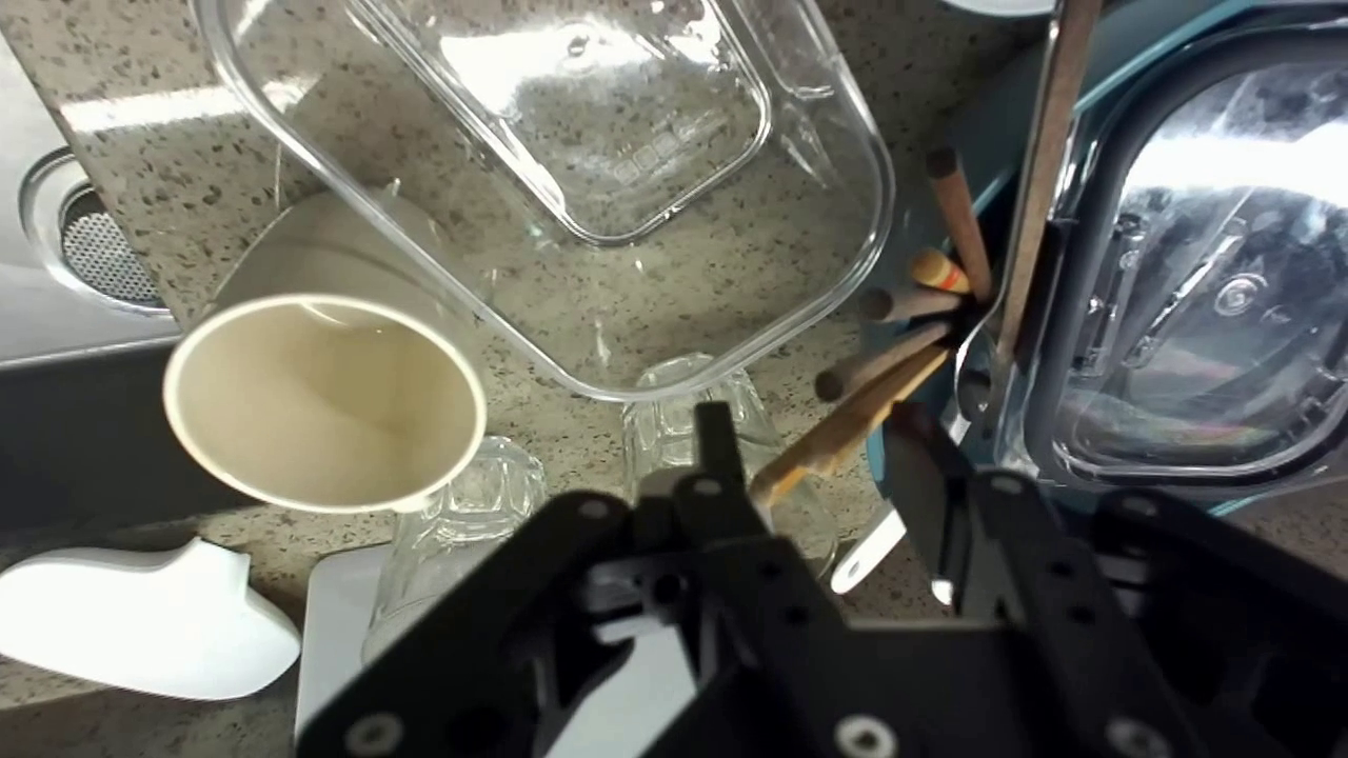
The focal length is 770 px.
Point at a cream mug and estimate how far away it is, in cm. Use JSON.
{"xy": [324, 403], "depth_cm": 28.9}
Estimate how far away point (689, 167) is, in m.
0.312
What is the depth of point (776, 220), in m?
0.336
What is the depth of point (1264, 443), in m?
0.321
